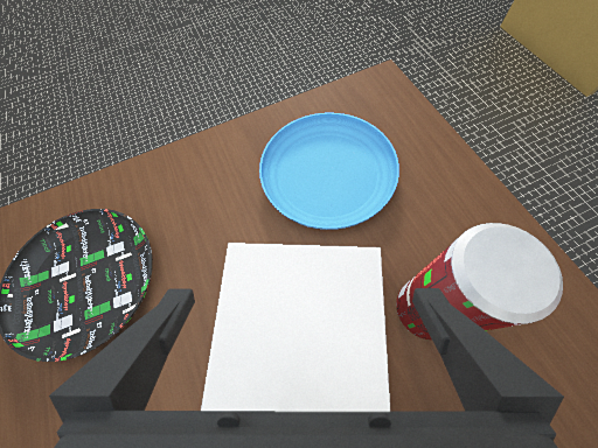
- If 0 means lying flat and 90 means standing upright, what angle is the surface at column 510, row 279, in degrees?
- 0°.
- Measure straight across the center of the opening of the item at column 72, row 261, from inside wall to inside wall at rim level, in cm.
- 14.3 centimetres.
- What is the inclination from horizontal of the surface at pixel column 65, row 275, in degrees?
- 0°.
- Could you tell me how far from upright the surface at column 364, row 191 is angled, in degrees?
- 89°.
